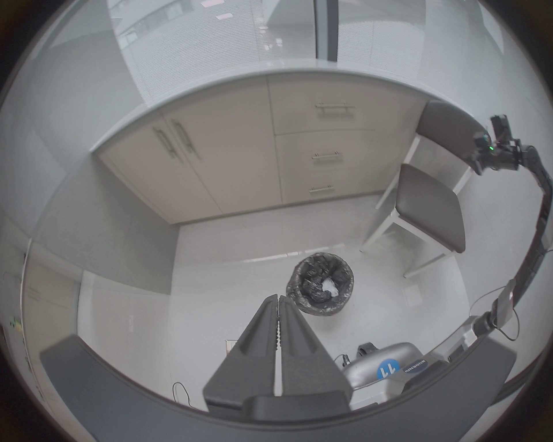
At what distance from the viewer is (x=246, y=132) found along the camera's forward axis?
496 mm

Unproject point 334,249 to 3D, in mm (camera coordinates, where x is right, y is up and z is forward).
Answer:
(347, -164, 854)

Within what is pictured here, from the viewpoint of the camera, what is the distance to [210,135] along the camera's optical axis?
18.96 inches

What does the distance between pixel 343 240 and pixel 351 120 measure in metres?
0.660

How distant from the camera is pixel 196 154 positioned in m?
0.537

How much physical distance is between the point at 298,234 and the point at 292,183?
322 millimetres

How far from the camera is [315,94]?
1.297ft

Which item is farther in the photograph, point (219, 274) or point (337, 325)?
point (219, 274)

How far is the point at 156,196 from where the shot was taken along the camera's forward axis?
2.213ft

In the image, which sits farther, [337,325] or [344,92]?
[337,325]

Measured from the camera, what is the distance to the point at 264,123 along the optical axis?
477 millimetres

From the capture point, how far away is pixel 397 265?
0.747m

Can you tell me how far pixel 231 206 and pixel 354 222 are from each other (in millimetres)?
795

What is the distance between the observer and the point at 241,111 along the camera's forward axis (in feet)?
1.394

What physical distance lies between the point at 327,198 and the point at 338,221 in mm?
197

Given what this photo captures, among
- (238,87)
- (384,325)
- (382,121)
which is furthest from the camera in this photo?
(384,325)

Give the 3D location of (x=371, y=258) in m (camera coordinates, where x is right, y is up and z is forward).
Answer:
(0.574, -0.222, 0.795)

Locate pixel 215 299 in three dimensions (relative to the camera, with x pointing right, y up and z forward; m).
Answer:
(-0.352, -0.444, 0.757)

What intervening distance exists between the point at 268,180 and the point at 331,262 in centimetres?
48.3

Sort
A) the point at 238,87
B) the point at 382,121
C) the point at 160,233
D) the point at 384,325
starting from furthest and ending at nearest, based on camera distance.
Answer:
1. the point at 160,233
2. the point at 384,325
3. the point at 382,121
4. the point at 238,87

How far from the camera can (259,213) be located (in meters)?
1.027

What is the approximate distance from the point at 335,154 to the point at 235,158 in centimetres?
44.8

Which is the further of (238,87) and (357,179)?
(357,179)
